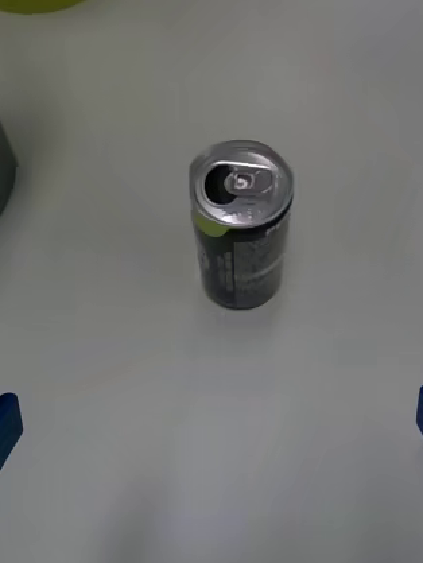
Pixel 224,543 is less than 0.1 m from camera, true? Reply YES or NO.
NO
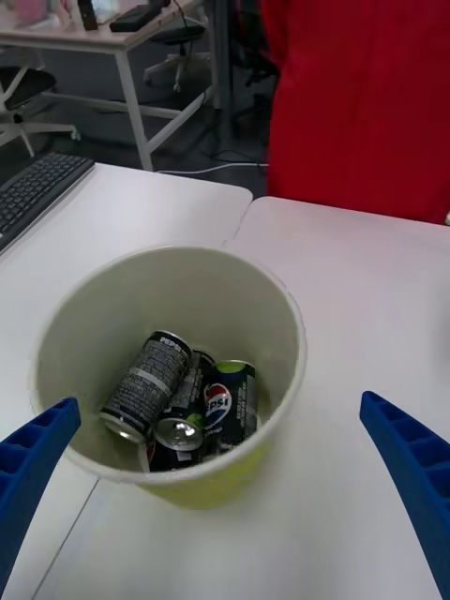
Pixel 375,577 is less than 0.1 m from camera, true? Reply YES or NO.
NO
